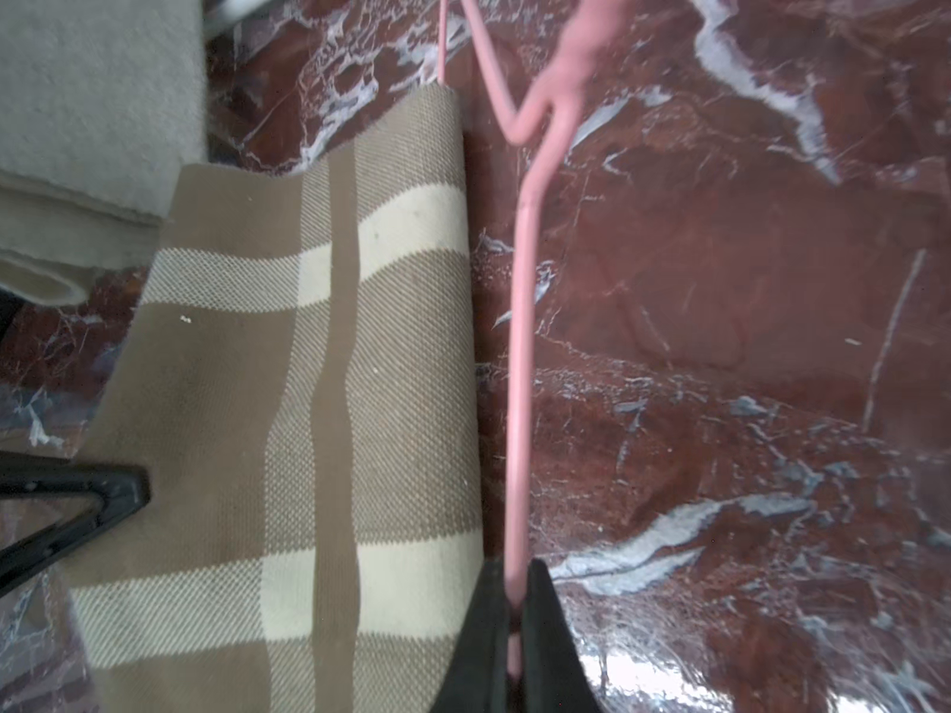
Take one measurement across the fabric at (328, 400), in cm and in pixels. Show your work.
Actual size ≈ 17.0 cm
Endpoints: (100, 407), (474, 397)
Size in the image = √((474 − 100)² + (407 − 397)²) = 374 px
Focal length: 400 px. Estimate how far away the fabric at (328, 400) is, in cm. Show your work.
Depth = focal length × actual size / size in the image = 400 × 17.0 / 374 = 18.2 cm
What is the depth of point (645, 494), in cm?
15.8
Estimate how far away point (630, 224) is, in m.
0.18
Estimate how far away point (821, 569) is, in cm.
13.3
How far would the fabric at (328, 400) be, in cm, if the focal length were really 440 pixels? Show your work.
Depth = focal length × actual size / size in the image = 440 × 17.0 / 374 = 20.0 cm
